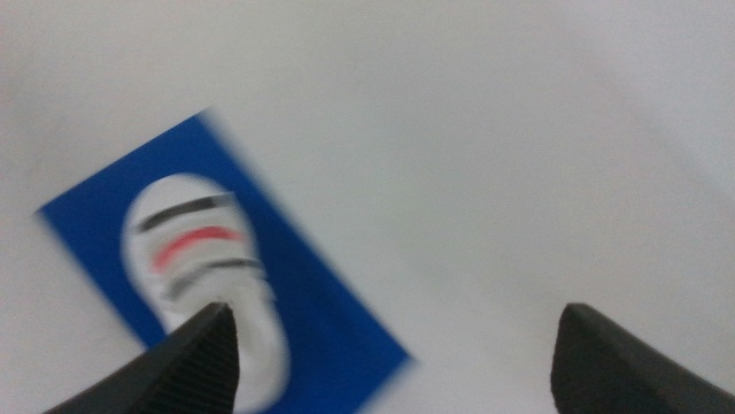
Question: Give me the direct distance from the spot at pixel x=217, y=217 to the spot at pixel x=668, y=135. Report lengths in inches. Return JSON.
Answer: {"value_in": 12.7}

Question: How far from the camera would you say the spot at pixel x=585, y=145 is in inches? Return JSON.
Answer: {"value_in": 14.3}

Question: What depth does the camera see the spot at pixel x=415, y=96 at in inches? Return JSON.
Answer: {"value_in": 13.5}

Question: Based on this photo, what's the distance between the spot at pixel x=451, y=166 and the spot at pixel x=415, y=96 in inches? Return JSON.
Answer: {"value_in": 2.1}

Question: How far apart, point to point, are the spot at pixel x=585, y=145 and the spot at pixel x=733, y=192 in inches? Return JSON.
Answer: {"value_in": 4.6}

